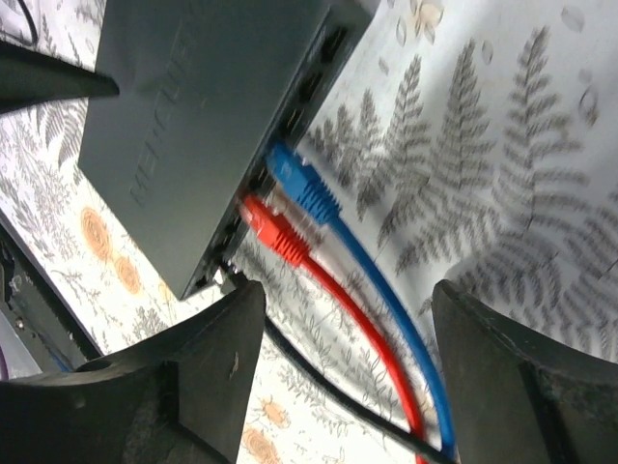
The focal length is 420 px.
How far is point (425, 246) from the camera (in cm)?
15.2
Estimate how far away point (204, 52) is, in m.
0.150
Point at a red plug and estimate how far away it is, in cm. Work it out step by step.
Pixel: (270, 226)
Edges: (243, 199), (303, 259)
Apparent size = √((303 − 243)² + (259 − 199)²) = 85 px
Actual size ≈ 3.6 cm
Distance from the camera = focal length × actual size / apparent size = 420 × 3.6 / 85 = 17.8 cm
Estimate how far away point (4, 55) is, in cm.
14.2
